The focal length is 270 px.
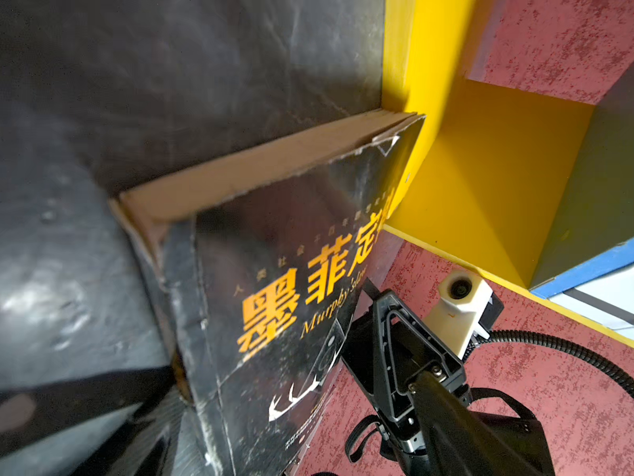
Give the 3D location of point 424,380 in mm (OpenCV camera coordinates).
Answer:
(35, 44, 91)

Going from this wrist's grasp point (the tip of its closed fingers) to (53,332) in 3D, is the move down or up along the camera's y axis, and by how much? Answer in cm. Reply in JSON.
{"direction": "up", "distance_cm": 3.3}

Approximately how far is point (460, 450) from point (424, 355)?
14.6 centimetres

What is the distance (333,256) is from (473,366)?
63.0 cm

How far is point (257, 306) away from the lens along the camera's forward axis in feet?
0.28

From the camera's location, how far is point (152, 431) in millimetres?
71

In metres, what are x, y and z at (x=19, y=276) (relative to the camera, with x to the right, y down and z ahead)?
(-0.049, 0.006, 0.041)

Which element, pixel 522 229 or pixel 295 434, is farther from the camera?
pixel 522 229

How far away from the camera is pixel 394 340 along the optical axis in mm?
214

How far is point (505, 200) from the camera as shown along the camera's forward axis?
261 millimetres

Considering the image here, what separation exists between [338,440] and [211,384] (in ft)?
2.33

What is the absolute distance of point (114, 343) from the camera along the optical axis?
2.47 inches

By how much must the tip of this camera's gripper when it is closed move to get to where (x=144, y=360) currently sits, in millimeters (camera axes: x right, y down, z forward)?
(-43, -17, -20)

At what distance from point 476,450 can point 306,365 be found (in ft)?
0.34

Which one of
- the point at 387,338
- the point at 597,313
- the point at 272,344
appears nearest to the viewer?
the point at 272,344

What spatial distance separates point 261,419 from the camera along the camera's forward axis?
137 millimetres

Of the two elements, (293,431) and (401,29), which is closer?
(401,29)

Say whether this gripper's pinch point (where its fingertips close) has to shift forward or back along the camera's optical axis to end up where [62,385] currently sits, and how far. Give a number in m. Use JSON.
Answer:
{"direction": "back", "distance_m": 0.039}

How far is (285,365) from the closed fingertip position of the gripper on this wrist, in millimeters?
39

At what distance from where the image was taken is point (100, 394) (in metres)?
0.07

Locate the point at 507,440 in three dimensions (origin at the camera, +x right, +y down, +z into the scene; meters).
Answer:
(0.154, 0.155, 0.229)

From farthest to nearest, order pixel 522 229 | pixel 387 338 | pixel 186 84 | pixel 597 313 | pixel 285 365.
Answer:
pixel 522 229, pixel 597 313, pixel 387 338, pixel 285 365, pixel 186 84

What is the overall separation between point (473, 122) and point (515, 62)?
36.3 centimetres

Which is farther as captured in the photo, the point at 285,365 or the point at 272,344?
the point at 285,365

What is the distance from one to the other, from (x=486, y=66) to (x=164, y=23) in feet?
2.30

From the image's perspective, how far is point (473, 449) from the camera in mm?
67

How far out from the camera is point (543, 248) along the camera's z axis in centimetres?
23.7
